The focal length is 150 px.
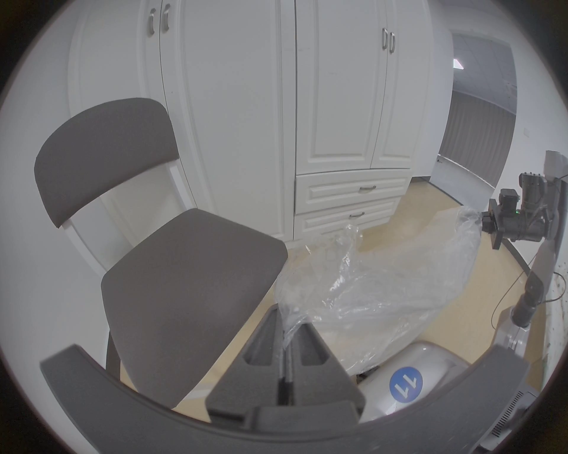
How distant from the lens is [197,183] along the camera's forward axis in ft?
1.606

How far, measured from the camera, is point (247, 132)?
1.436 feet

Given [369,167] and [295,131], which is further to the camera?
[369,167]

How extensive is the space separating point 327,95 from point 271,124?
22.6 cm

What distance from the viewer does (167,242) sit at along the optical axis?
328 millimetres

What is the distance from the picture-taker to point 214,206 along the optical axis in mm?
569

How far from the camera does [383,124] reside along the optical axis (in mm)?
530

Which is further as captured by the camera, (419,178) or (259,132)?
(419,178)

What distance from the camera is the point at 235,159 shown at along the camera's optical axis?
1.581 ft

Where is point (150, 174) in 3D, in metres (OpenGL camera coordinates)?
(-0.456, 0.183, -0.405)

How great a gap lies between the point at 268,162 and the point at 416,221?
1.308 meters

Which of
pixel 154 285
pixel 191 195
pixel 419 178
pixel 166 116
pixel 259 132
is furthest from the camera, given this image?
pixel 419 178

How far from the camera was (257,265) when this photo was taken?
0.931 ft

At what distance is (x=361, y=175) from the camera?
66.3 cm

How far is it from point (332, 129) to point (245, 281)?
58.1 cm

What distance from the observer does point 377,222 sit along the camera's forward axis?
38.85 inches

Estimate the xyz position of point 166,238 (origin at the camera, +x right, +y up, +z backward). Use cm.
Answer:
(-30.4, -2.9, -33.7)

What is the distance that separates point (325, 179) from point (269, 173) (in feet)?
0.800

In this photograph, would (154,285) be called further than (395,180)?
No

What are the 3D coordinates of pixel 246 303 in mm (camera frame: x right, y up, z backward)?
(-58, -120, -223)

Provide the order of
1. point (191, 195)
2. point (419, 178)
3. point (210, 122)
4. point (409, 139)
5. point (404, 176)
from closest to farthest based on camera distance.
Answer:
1. point (210, 122)
2. point (191, 195)
3. point (409, 139)
4. point (404, 176)
5. point (419, 178)

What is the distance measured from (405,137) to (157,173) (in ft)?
3.679

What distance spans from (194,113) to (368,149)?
698 millimetres
